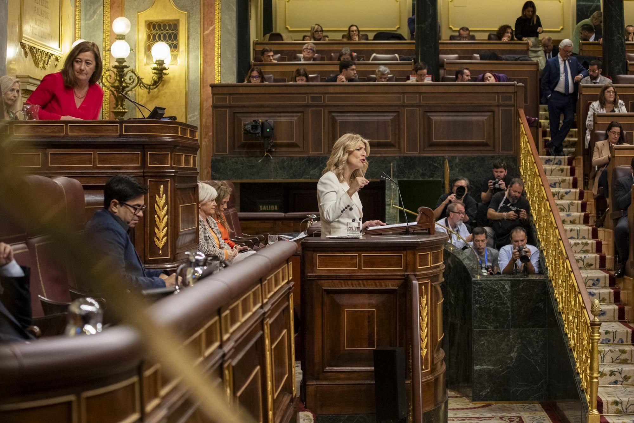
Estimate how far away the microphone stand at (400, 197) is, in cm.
427.0
